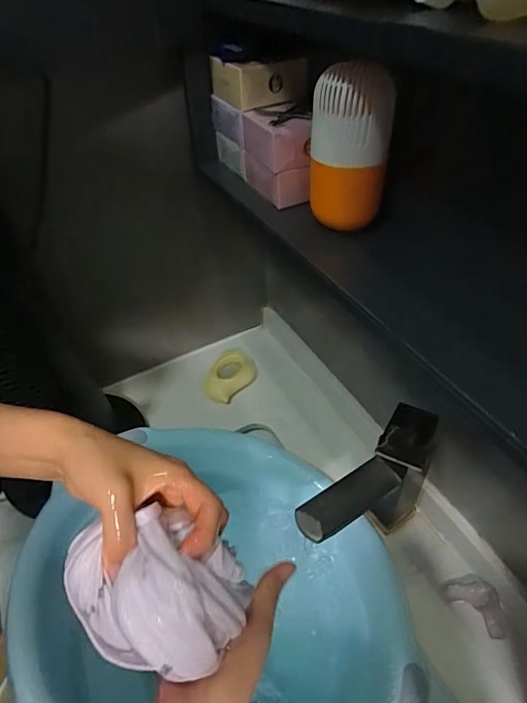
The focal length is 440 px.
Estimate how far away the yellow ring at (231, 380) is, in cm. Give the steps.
Edges: (208, 397), (249, 357)
Real span ≈ 9.3 cm
Span in the image = sqrt((249 - 208)^2 + (397 - 357)^2) = 57 px
Distance from the camera = focal length * real span / span in the image = 440 * 9.3 / 57 = 71.8 cm
